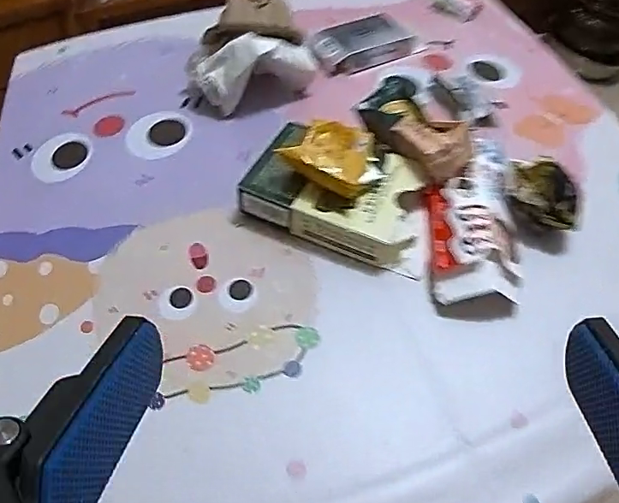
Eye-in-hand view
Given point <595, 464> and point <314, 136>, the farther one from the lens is point <314, 136>.
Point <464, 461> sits 31 centimetres from the camera.
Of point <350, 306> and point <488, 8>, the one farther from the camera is point <488, 8>.
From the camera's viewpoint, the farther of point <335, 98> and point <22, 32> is point <22, 32>.
